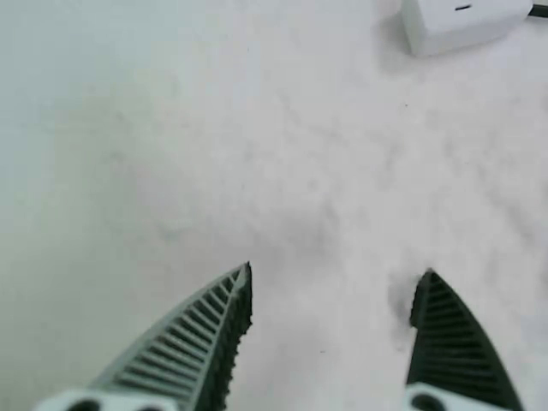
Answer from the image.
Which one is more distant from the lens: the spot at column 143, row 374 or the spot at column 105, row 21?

the spot at column 105, row 21

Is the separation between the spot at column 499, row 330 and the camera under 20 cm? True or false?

true

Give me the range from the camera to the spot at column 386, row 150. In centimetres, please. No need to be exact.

18 cm

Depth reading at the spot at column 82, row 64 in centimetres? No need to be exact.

21 cm

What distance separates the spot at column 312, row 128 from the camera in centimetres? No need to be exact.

19 cm

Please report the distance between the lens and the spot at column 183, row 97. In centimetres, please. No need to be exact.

20 cm

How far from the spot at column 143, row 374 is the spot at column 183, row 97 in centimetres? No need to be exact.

15 cm

